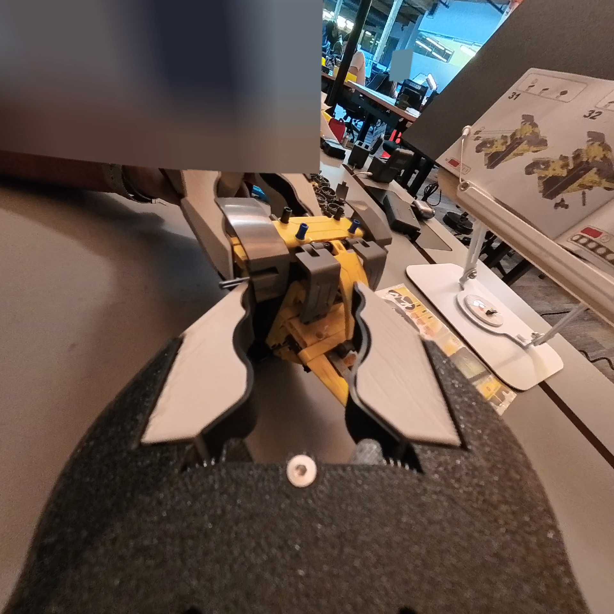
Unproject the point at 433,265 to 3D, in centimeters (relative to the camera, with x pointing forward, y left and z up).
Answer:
(45.7, -22.4, 7.3)

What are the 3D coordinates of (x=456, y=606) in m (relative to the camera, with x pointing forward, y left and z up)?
(0.037, -0.022, -0.043)

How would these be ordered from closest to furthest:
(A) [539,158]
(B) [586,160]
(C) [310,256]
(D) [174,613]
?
(D) [174,613] < (C) [310,256] < (B) [586,160] < (A) [539,158]

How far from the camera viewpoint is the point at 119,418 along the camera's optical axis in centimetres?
6.6

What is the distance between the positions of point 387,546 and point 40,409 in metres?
0.21

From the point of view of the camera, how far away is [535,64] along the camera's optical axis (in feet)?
0.98

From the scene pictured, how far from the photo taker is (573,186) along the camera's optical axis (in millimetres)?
245

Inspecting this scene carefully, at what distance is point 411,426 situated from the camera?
0.06 metres

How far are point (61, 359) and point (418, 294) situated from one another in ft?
1.31

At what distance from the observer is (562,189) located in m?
0.25

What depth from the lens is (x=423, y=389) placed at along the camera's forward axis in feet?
0.24

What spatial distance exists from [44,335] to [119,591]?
0.22 m

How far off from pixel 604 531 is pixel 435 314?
243 millimetres

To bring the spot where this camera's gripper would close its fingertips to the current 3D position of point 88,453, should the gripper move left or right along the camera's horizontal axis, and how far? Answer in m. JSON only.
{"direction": "left", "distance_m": 0.050}

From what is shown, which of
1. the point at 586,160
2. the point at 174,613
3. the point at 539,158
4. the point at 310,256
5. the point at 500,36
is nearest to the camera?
the point at 174,613

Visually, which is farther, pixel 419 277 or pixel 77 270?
pixel 419 277

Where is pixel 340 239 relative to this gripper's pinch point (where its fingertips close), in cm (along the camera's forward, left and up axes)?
(1.6, -2.2, 3.0)

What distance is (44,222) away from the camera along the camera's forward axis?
25.1 cm

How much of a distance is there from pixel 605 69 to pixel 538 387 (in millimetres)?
339

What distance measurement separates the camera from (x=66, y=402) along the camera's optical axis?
0.533 feet

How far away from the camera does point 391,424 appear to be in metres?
0.07

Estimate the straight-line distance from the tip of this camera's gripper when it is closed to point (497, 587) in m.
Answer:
0.13

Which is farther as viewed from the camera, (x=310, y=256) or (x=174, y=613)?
(x=310, y=256)

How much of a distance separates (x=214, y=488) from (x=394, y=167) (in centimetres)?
78.2

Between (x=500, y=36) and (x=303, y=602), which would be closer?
(x=303, y=602)

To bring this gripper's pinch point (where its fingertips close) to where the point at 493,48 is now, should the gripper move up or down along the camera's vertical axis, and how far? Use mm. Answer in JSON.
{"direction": "up", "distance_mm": 330}

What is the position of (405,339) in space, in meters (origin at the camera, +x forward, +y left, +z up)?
(0.092, -0.035, -0.012)
